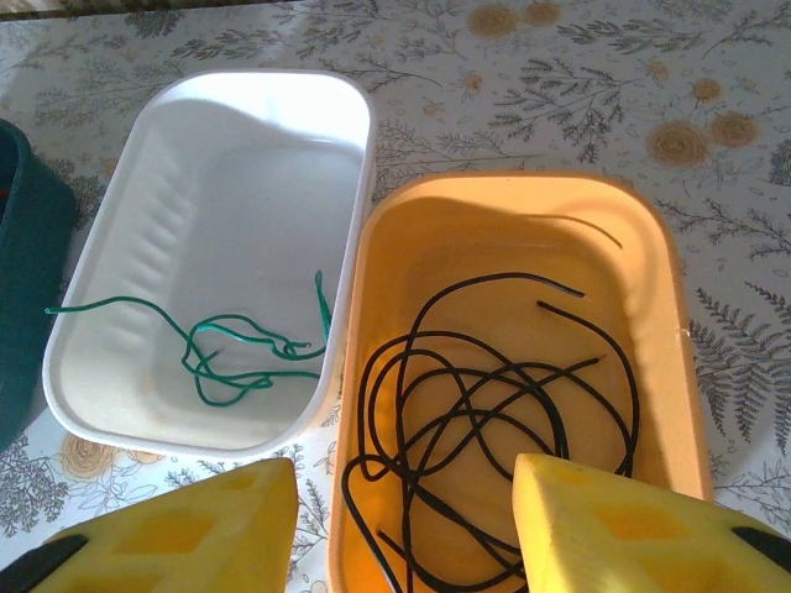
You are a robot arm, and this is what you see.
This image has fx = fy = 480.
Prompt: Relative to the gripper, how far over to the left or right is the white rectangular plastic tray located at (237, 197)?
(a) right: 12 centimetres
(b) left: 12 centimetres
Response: (b) left: 12 centimetres

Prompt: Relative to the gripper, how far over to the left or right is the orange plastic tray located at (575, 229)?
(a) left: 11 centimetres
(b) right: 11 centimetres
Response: (b) right: 11 centimetres

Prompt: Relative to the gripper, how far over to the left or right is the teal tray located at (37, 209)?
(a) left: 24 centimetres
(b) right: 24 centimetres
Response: (a) left: 24 centimetres

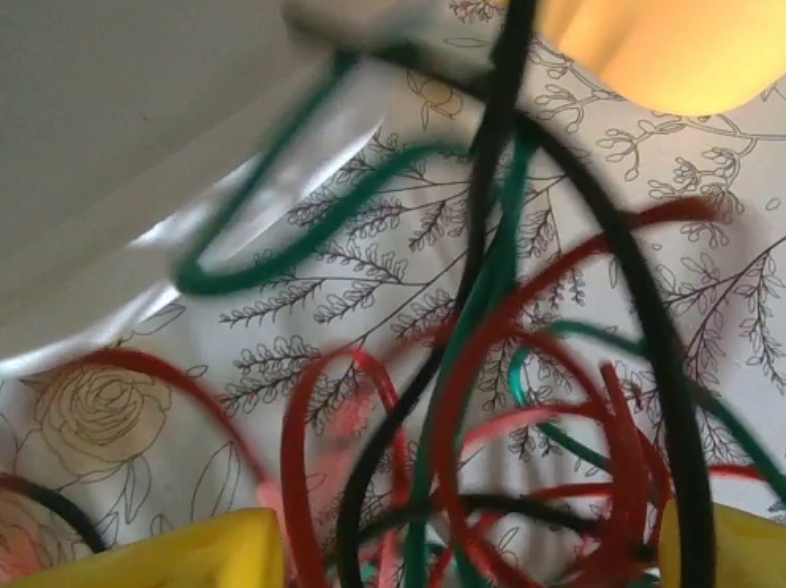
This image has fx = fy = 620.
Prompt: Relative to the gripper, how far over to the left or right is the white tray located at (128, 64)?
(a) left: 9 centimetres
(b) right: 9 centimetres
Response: (a) left: 9 centimetres

